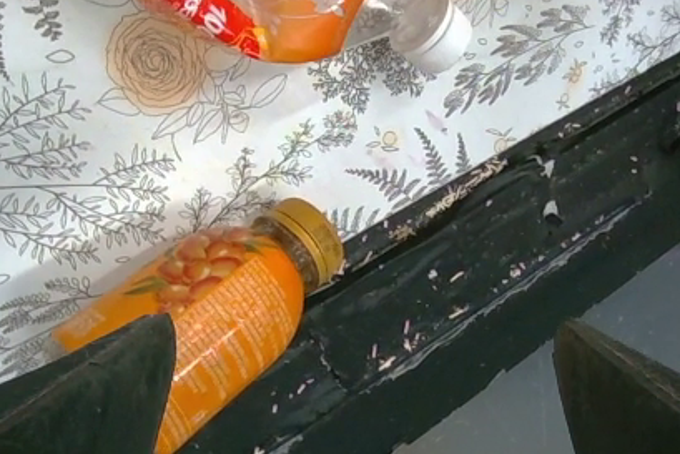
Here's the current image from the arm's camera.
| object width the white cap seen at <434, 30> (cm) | 3.0 |
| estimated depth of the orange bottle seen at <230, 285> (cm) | 24.2 |
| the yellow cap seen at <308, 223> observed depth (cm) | 27.6 |
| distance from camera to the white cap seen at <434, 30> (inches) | 10.5 |
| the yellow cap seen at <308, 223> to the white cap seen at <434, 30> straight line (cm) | 9.5 |
